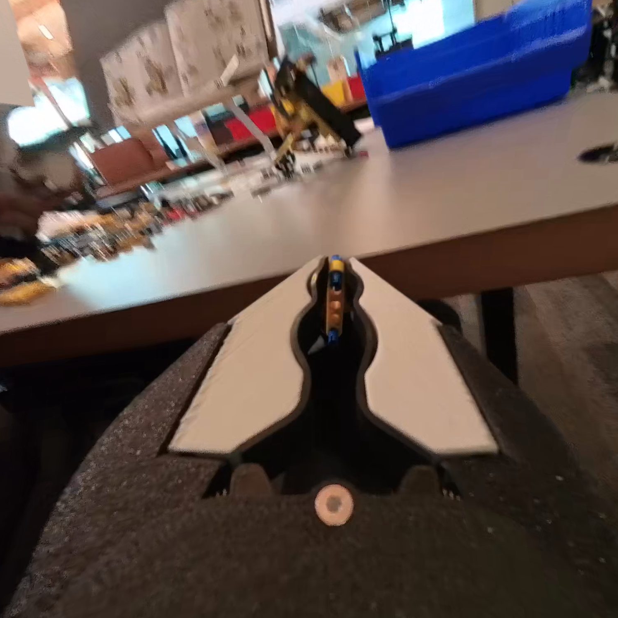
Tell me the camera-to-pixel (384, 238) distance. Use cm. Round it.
17 centimetres.
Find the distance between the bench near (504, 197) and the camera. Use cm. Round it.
16 centimetres.
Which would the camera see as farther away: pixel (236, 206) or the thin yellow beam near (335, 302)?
Pixel (236, 206).
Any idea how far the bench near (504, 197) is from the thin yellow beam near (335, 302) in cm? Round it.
11 centimetres.
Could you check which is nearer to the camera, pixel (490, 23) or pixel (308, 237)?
Pixel (308, 237).
